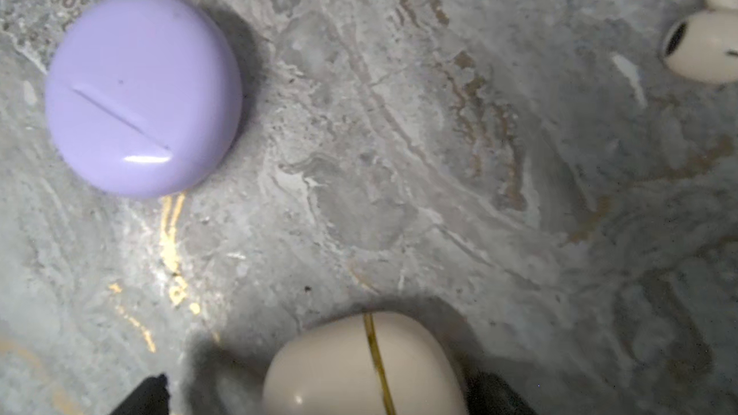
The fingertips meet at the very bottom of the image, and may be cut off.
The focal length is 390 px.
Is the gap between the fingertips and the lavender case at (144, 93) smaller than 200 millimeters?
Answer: Yes
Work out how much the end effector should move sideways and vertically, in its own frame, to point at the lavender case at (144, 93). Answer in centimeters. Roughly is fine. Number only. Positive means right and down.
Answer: (-4, -6)
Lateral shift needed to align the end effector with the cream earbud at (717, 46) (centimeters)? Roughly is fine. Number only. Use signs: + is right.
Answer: 9
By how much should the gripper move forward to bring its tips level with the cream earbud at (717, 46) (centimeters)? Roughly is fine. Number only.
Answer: 3
